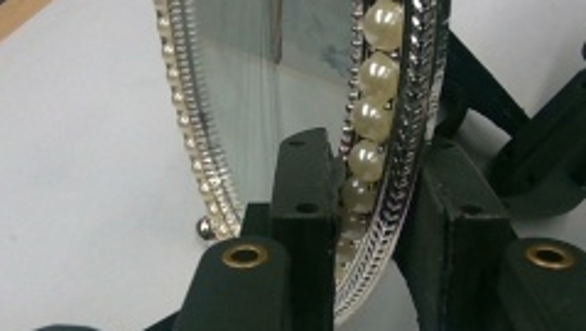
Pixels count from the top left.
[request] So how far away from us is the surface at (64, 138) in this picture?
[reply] roughly 273 mm
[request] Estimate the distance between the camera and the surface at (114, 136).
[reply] roughly 264 mm
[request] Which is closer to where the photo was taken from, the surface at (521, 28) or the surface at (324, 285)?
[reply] the surface at (324, 285)
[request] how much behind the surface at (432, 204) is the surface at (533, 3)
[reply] roughly 163 mm
